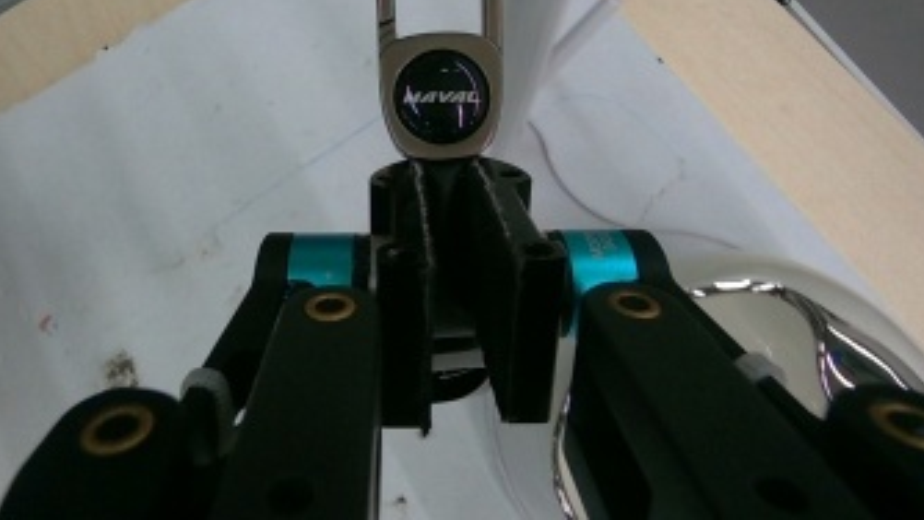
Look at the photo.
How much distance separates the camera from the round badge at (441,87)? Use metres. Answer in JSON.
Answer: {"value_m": 0.122}
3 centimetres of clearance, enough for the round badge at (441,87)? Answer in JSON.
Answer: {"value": true}
